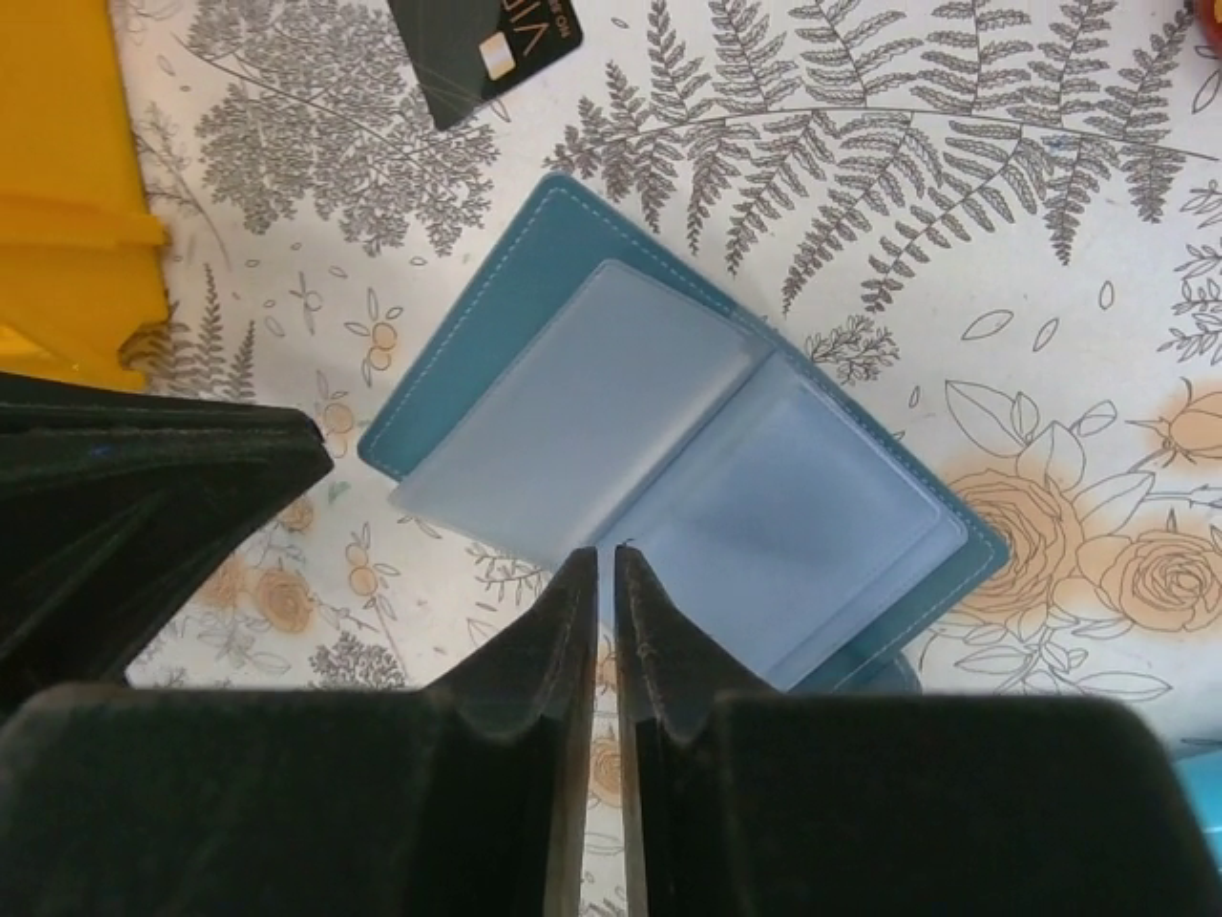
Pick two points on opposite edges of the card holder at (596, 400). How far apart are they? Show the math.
Physical size ≈ 15.1 cm
Edge pixels: (448, 315), (898, 648)
Size in pixels = √((898 − 448)² + (648 − 315)²) = 560 px
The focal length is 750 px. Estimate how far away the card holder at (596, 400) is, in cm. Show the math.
Distance from the camera = focal length × physical size ÷ size in pixels = 750 × 15.1 ÷ 560 = 20.2 cm
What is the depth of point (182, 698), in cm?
3.4
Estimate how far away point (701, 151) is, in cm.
20.4
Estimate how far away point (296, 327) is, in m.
0.266
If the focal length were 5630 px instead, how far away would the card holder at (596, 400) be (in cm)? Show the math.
Distance from the camera = focal length × physical size ÷ size in pixels = 5630 × 15.1 ÷ 560 = 151.8 cm
